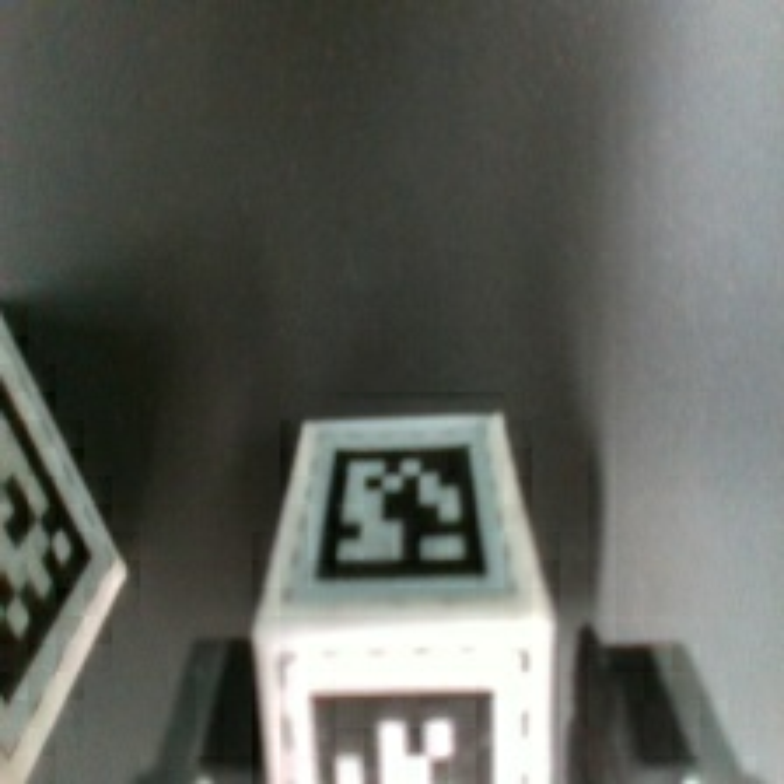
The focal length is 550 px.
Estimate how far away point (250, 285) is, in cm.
8.2
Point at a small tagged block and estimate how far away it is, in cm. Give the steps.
Location: (404, 631)
Endpoints: (264, 600), (547, 600)
Apparent size = 547 - 264 = 283 px
Real size ~ 3.1 cm
Distance = focal length * real size / apparent size = 550 * 3.1 / 283 = 6.0 cm
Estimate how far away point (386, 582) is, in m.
0.06
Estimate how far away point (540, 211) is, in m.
0.08
